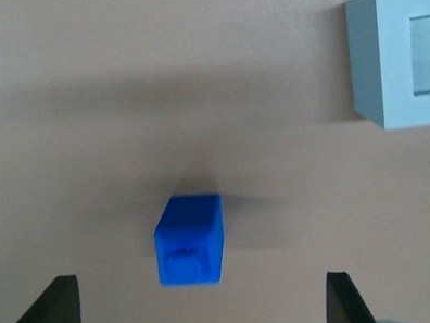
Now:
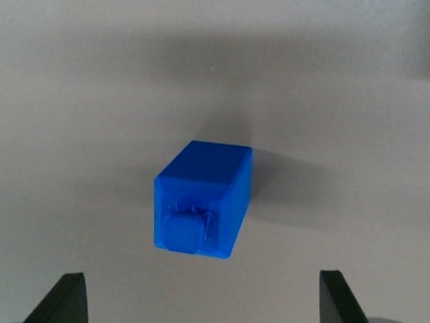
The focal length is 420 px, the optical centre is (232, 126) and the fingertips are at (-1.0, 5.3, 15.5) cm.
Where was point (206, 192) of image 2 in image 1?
[194, 235]
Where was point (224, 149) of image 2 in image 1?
[199, 199]
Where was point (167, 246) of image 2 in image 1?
[172, 282]
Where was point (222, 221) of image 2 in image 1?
[210, 255]
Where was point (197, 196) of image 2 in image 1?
[188, 239]
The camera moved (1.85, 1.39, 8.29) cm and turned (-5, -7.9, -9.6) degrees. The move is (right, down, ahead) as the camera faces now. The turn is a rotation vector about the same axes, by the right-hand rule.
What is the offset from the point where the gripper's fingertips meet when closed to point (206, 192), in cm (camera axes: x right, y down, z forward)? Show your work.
Same point in image 1: (194, 235)
Lens distortion: small
With the camera's turn undone = (194, 235) rotated by (5, 7.9, 9.6) degrees = (238, 193)
Parallax in x = 238 - 206 = 32 px
Pixels from centre = 238 - 232 = 6 px
Depth = (focal length · move right - pixels from centre · move ahead) / parallax = (420 · 1.85 - 6 · 8.29) / 32 = (777 - 49.74) / 32 = 727.26 / 32 = 22.7 cm
Right of the camera = (x - centre x) · depth / focal length = (206 - 232) · 22.7 / 420 = -1.4 cm
Down from the camera = (y - centre y) · depth / focal length = (192 - 126) · 22.7 / 420 = 3.6 cm
From the fingertips = (right, down, depth) - fingertips = (-1.4, 3.6, 22.7) - (-1.0, 5.3, 15.5) = (-0.4, -1.7, 7.2) cm
Is that point where the fingertips would close? no
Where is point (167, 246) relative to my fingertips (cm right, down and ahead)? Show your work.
Same point in image 1: (172, 282)
Lens distortion: small
With the camera's turn undone = (172, 282) rotated by (5, 7.9, 9.6) degrees = (210, 233)
Parallax in x = 210 - 167 = 43 px
Pixels from centre = 210 - 232 = -22 px
Depth = (focal length · move right - pixels from centre · move ahead) / parallax = (420 · 1.85 - (-22) · 8.29) / 43 = (777 - (-182.38)) / 43 = 959.38 / 43 = 22.3 cm
Right of the camera = (x - centre x) · depth / focal length = (167 - 232) · 22.3 / 420 = -3.5 cm
Down from the camera = (y - centre y) · depth / focal length = (246 - 126) · 22.3 / 420 = 6.4 cm
From the fingertips = (right, down, depth) - fingertips = (-3.5, 6.4, 22.3) - (-1.0, 5.3, 15.5) = (-2.5, 1.1, 6.8) cm
Is that point where the fingertips would close? no
